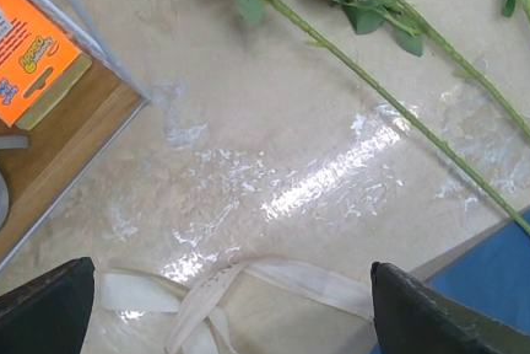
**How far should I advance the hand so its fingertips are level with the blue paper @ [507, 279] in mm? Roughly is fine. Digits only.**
100

